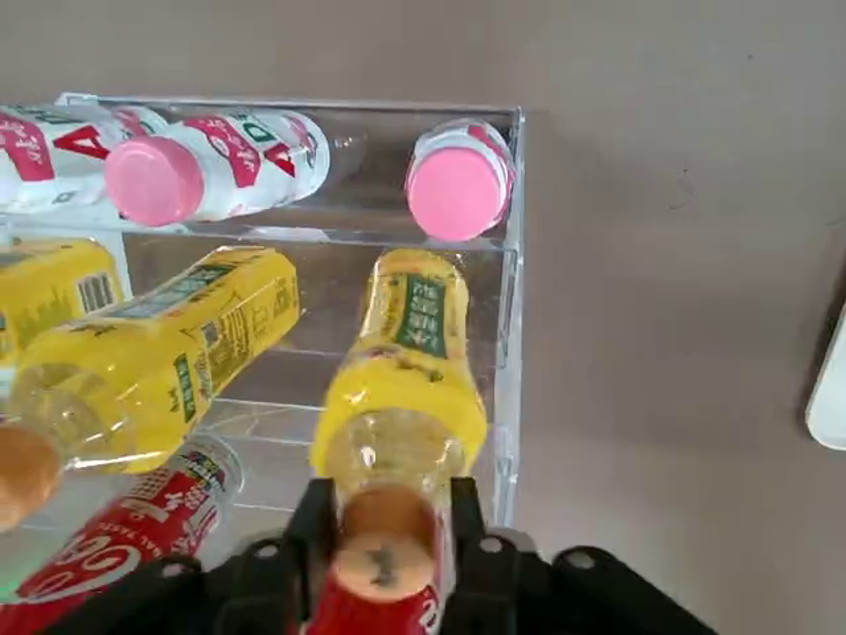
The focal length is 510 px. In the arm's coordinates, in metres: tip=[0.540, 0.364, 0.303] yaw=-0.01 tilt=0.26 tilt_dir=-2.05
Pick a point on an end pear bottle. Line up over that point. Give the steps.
End pear bottle: pixel (403, 384)
Going straight down, the gripper lands at: (396, 499)
Error right in the picture ≈ -0.002 m
Error up in the picture ≈ 0.024 m
Picture right, in the arm's axes = (cos(yaw), sin(yaw)) = (cos(-0.01), sin(-0.01)) = (1.000, -0.010)
Picture up, in the arm's axes = (-sin(yaw), cos(yaw)) = (0.010, 1.000)
Move = error right * picture right + error up * picture up = -0.002 * (1.000, -0.010) + 0.024 * (0.010, 1.000) = (-0.002, 0.024) m
New position = tip + move = (0.540, 0.364) + (-0.002, 0.024) = (0.538, 0.388) m
Distance to move = sqrt((-0.002)^2 + 0.024^2) = 0.024 m
Lined up to begin with (within 0.02 m)? 0.024 >= 0.02, so no
